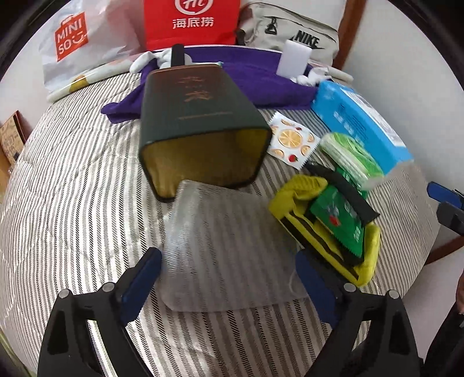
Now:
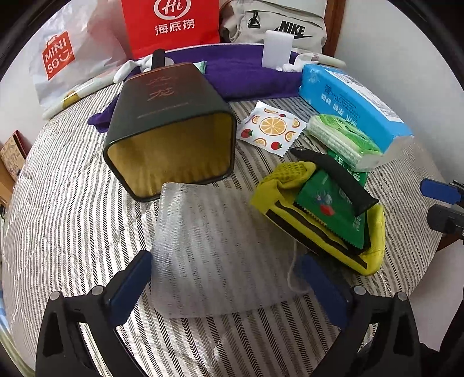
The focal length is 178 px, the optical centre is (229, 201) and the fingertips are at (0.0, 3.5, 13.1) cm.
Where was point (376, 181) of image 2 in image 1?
[375, 198]
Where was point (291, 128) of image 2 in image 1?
[306, 142]
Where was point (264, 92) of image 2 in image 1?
[281, 103]
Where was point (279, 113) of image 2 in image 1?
[295, 126]
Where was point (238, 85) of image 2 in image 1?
[258, 94]
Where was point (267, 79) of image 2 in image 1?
[286, 92]
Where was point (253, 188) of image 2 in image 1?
[272, 196]
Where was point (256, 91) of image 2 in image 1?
[274, 102]
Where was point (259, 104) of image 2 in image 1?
[277, 115]
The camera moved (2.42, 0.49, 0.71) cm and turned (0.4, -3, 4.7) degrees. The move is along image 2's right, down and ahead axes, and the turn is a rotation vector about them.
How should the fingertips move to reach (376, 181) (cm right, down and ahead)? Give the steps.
Match in image 1: (375, 198)
Lens distortion: too large to triangulate
Depth by eye ≈ 15.0 cm
Right of the camera ≈ 16.6 cm
Down from the camera ≈ -2.2 cm
From the fingertips = (right, down, depth) - fingertips = (16.6, -2.2, 15.0) - (0.0, 3.5, 13.1) = (16.6, -5.7, 1.9) cm
Would closing now pinch that exact spot? no
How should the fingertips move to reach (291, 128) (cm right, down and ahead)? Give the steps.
Match in image 1: (306, 142)
Lens distortion: too large to triangulate
Depth by eye ≈ 16.1 cm
Right of the camera ≈ 6.2 cm
Down from the camera ≈ -7.4 cm
From the fingertips = (right, down, depth) - fingertips = (6.2, -7.4, 16.1) - (0.0, 3.5, 13.1) = (6.2, -10.9, 3.0) cm
Would closing now pinch that exact spot? no
